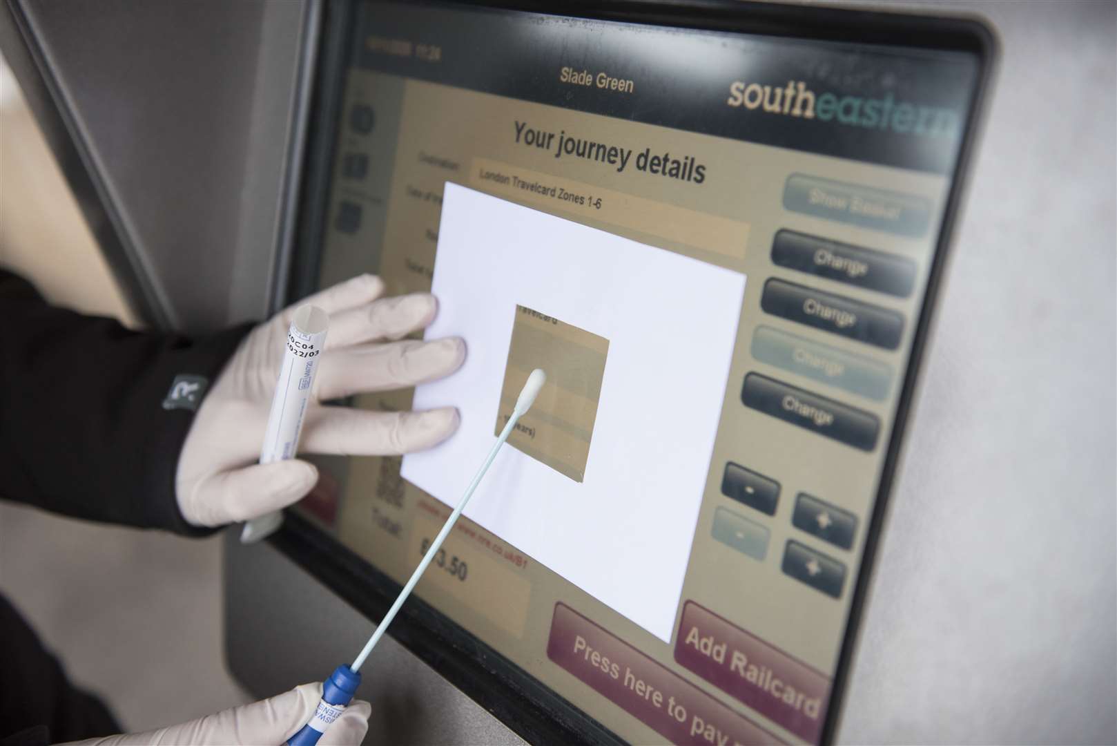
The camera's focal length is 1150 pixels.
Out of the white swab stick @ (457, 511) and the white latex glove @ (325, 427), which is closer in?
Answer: white swab stick
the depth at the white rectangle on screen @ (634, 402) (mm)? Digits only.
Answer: 450
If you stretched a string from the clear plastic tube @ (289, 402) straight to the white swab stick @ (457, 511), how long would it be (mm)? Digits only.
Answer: 102
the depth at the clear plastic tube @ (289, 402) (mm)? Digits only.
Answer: 530
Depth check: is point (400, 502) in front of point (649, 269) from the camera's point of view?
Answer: nope
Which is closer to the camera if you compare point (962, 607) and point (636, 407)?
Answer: point (962, 607)
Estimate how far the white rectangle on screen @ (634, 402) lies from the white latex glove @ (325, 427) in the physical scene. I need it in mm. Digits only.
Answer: 187
